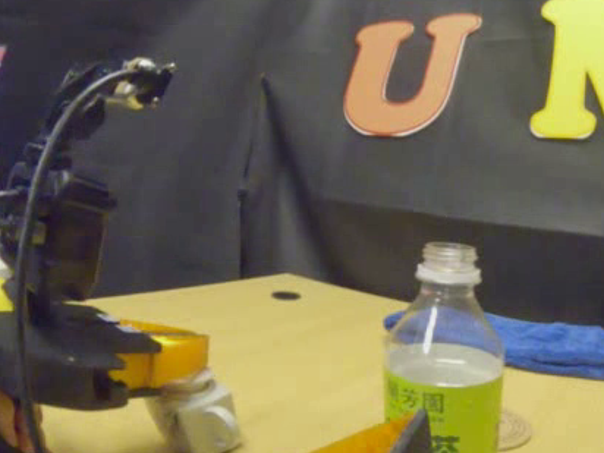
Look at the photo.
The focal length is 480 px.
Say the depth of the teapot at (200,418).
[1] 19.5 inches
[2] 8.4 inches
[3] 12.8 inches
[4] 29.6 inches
3
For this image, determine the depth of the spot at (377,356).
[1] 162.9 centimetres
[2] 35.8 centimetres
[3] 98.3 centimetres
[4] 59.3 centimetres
4
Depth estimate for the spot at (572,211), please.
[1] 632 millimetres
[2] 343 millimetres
1
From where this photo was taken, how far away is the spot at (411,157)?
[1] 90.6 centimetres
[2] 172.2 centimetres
1
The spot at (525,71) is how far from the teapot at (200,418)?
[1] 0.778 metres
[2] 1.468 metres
1
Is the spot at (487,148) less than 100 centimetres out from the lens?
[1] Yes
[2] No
1
